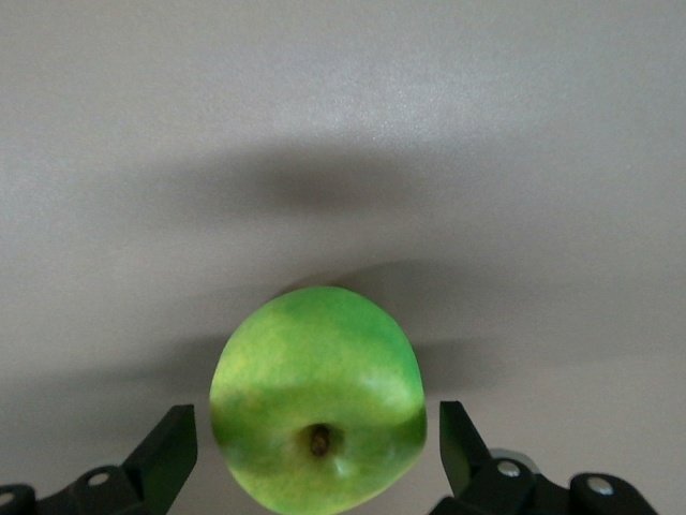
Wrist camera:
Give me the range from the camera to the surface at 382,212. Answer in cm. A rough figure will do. Seen from the camera, the surface at 382,212 lies at a depth of 18 cm.
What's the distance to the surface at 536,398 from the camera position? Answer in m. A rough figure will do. The z-distance from the camera to the surface at 536,398 is 0.20 m.
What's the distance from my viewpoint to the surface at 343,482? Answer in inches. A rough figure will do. The depth of the surface at 343,482 is 5 in.
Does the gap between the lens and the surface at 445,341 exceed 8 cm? Yep.
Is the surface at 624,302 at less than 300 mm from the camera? Yep.
